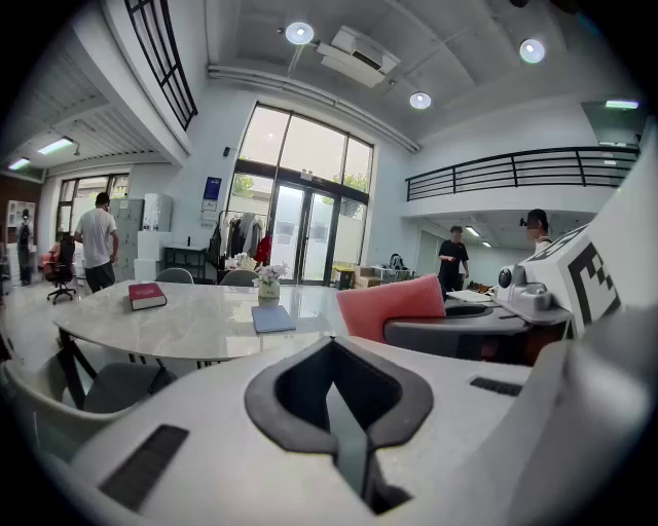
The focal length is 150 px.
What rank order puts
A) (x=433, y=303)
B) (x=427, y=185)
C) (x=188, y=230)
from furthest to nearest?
(x=427, y=185) → (x=188, y=230) → (x=433, y=303)

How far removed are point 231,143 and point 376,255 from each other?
14.820 feet

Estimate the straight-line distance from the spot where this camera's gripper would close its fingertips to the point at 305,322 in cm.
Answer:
57.3

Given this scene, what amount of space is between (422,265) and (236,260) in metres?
5.619

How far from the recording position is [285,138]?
10.649 feet

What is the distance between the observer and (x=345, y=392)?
0.273 feet

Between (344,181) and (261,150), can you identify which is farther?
(344,181)

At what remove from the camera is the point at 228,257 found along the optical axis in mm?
2688

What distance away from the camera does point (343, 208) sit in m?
4.177

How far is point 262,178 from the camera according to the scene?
3.227m

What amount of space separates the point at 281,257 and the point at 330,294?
1478mm

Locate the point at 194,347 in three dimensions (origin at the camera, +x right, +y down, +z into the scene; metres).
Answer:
(-0.389, 0.250, 0.327)

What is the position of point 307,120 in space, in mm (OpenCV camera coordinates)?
(-618, -3844, 3387)

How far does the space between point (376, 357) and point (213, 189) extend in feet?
12.333

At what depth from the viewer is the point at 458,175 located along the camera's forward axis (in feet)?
10.285

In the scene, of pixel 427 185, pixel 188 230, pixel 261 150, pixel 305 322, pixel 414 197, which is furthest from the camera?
pixel 414 197

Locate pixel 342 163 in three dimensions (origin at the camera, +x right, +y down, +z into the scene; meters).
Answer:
(0.351, -2.754, 3.991)

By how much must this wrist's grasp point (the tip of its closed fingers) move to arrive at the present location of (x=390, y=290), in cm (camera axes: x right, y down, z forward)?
(4.2, -2.9, 1.5)

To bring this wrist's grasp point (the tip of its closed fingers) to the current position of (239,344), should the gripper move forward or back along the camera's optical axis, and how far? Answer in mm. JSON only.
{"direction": "forward", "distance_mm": 293}

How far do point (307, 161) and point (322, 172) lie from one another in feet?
1.511

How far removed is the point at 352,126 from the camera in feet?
11.940

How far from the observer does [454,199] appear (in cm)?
323.6

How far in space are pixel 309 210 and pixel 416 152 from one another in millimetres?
4194

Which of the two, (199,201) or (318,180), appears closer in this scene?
(199,201)

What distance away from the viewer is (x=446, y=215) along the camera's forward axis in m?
3.744

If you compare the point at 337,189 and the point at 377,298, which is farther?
the point at 337,189

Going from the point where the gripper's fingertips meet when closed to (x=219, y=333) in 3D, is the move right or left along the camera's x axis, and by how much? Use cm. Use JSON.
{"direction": "left", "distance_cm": 38.0}
